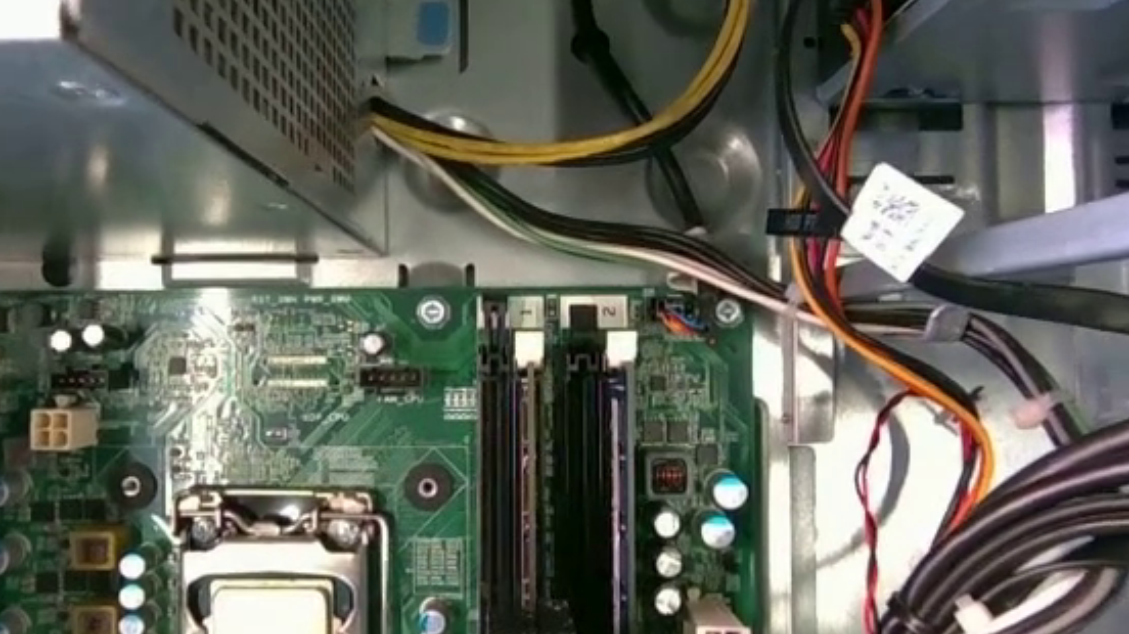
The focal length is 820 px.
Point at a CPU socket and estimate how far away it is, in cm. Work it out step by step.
Location: (281, 569)
Edges: (181, 624), (386, 619)
Size in the image = sqrt((386 - 181)^2 + (624 - 619)^2) = 205 px
Actual size: about 4.9 cm
Distance = focal length * actual size / size in the image = 820 * 4.9 / 205 = 19.6 cm
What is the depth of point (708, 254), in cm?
19.4
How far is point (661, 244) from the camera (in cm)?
19.7
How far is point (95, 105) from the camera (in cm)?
7.9
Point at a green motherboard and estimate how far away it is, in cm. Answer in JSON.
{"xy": [150, 524], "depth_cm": 20.2}
